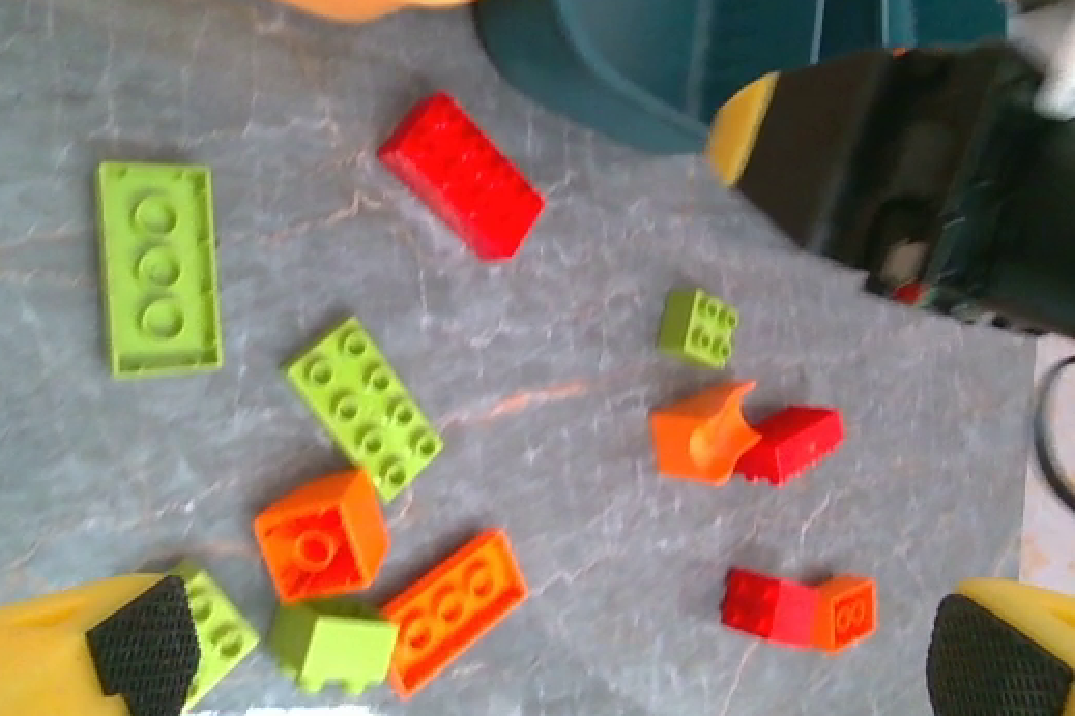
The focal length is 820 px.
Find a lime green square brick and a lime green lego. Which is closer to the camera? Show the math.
Lime green square brick: pixel (696, 332), depth ≈ 39.5 cm
Lime green lego: pixel (154, 207), depth ≈ 25.0 cm
Comparison: 25.0 < 39.5
Answer: lime green lego
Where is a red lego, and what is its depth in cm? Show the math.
Position in the image: (444, 158)
Endpoints: (406, 120), (523, 237)
Span in pixels = sqrt((523 - 406)^2 + (237 - 120)^2) = 165 px
Real span ≈ 6.5 cm
Depth = focal length * real span / span in pixels = 820 * 6.5 / 165 = 32.3 cm
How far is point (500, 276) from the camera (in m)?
0.346
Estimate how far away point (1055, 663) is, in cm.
7.2
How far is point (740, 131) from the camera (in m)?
0.251
